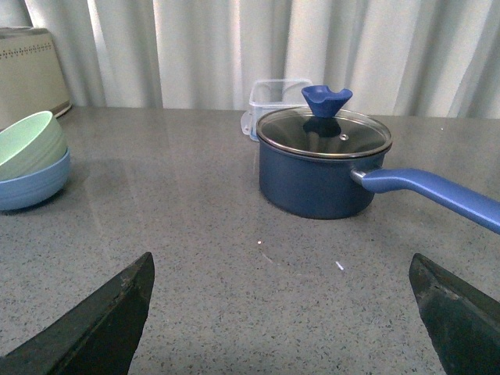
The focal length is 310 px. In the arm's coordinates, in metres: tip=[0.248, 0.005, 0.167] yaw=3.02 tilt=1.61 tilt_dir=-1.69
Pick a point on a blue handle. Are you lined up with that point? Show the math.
Blue handle: at (325, 101)
Spot straight below the gripper: below the picture
Error right in the picture ≈ 0.079 m
Error up in the picture ≈ 0.294 m
Picture right, in the arm's axes = (cos(yaw), sin(yaw)) = (cos(3.02), sin(3.02)) = (-0.993, 0.121)
Picture up, in the arm's axes = (-sin(yaw), cos(yaw)) = (-0.121, -0.993)
Move = error right · picture right + error up · picture up = 0.079 · (-0.993, 0.121) + 0.294 · (-0.121, -0.993) = (-0.114, -0.282) m
Target = tip + move = (0.248, 0.005) + (-0.114, -0.282) = (0.134, -0.277) m
Length of the move = √((-0.114)² + (-0.282)²) = 0.304 m
Lined up (within 0.02 m)? 0.304 ≥ 0.02, so no
